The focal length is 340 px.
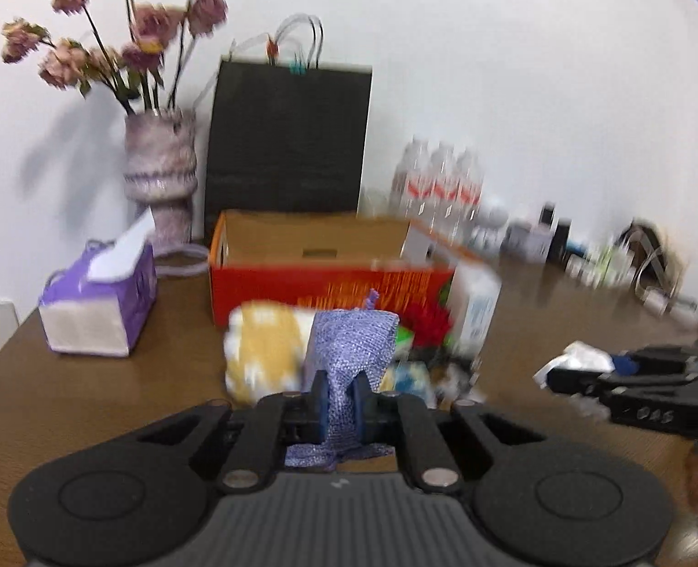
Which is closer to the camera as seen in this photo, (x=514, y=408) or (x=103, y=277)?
(x=103, y=277)

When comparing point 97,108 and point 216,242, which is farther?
point 97,108

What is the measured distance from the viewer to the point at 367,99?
0.491 m

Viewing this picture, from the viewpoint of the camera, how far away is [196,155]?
543mm

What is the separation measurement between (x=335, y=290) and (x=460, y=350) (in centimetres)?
14.7

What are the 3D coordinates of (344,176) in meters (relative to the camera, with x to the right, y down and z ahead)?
(-0.007, -0.175, 0.540)

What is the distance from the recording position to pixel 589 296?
23.13 inches

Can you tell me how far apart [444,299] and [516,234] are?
49.9 centimetres

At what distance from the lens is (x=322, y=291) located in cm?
35.2

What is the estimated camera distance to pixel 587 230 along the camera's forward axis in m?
0.885

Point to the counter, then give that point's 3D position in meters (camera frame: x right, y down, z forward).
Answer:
(70, 400), at (-0.235, 0.097, 0.204)

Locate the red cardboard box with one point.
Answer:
[298,286]

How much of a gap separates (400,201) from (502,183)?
29.9cm

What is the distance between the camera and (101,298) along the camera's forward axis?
0.791 ft

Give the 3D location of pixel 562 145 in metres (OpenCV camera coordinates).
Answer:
(0.582, -0.379, 0.743)

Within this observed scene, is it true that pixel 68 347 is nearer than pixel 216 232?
Yes

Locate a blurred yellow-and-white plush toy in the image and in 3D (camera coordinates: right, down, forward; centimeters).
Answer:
(264, 350), at (-5.9, 4.7, 23.3)

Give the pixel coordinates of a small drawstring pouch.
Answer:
[344,354]

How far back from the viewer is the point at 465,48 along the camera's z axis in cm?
58.8

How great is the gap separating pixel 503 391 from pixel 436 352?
8.0cm

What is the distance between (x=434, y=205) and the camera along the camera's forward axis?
0.675m
